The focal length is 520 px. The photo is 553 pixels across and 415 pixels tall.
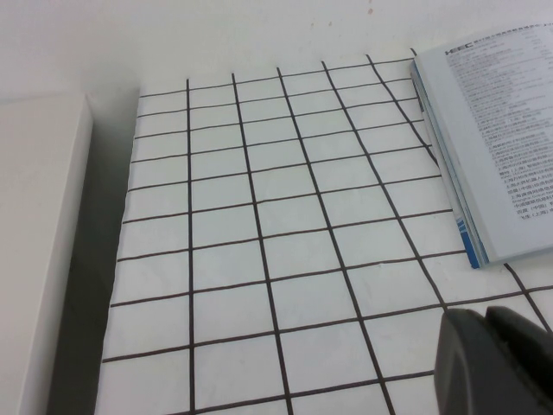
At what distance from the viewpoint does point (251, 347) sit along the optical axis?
12.44 inches

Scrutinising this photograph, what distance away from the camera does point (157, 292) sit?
14.07 inches

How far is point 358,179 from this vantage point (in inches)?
17.15

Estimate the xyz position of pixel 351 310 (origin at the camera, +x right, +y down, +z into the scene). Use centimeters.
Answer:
(4.9, 6.1, 33.1)

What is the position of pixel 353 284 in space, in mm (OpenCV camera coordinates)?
(54, 46, 348)

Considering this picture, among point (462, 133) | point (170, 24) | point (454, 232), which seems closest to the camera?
point (454, 232)

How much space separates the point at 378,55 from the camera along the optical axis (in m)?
0.611

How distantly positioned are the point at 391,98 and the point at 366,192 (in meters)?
0.157

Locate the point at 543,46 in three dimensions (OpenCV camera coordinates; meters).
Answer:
(0.239, -0.149, 0.466)

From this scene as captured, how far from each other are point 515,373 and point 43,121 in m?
0.569

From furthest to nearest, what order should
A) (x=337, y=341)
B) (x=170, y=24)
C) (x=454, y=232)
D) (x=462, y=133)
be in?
(x=170, y=24)
(x=462, y=133)
(x=454, y=232)
(x=337, y=341)

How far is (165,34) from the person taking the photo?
0.572m

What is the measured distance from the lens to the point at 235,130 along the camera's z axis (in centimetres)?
51.5

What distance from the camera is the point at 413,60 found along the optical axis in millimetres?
558

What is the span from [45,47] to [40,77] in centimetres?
3.8

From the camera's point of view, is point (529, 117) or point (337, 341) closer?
point (337, 341)

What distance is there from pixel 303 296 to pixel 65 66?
0.411 metres

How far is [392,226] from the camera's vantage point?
38.7cm

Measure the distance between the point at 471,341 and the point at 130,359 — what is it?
26.3 cm

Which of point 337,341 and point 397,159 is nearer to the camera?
point 337,341

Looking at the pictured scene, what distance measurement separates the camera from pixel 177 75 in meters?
0.606

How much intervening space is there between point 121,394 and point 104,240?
1.584 feet

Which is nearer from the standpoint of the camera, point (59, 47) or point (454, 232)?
point (454, 232)
